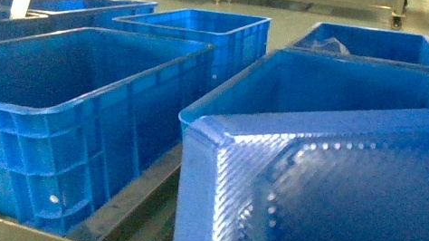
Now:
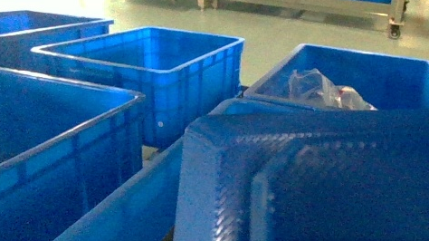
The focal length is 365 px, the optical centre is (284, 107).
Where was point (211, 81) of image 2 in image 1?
[248, 48]
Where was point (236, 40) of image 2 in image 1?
[264, 19]
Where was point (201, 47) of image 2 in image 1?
[234, 25]
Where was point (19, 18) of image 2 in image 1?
[76, 2]
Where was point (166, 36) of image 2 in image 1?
[203, 17]
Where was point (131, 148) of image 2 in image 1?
[204, 83]
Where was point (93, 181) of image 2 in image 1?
[185, 100]
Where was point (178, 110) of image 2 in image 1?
[227, 66]
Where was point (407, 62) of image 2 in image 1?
[407, 36]
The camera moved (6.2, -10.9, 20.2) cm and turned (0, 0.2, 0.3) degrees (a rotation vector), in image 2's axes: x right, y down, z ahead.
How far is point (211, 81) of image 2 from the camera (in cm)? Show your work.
In image 1: (248, 48)
Lens distortion: small
With the camera's turn undone = (248, 48) rotated by (0, -0.2, -0.3) degrees = (246, 48)
Shift in x = 246 − 211 = 35 px
Pixels from centre = 246 − 284 = -38 px
Depth = (focal length × move right − pixels from centre × move ahead) / shift = (365 × 6.2 − (-38) × 20.2) / 35 = (2263 − (-767.6)) / 35 = 3030.6 / 35 = 86.6 cm
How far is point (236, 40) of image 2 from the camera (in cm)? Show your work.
In image 1: (264, 19)
Lens distortion: small
With the camera's turn undone = (264, 19) rotated by (0, -0.2, -0.3) degrees = (262, 19)
Shift in x = 262 − 236 = 26 px
Pixels from centre = 262 − 284 = -22 px
Depth = (focal length × move right − pixels from centre × move ahead) / shift = (365 × 6.2 − (-22) × 20.2) / 26 = (2263 − (-444.4)) / 26 = 2707.4 / 26 = 104.1 cm
